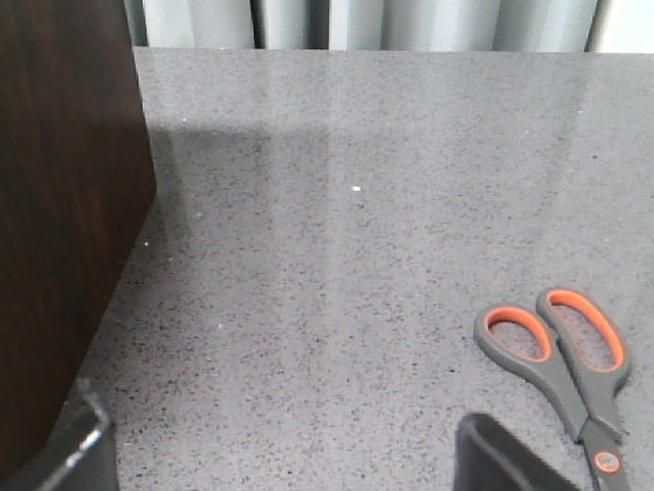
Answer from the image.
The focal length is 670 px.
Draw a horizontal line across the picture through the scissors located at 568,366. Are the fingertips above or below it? below
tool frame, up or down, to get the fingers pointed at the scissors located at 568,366 down
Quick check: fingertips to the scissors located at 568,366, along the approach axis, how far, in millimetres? 223
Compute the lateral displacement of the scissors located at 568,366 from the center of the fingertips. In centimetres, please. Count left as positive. -15.1
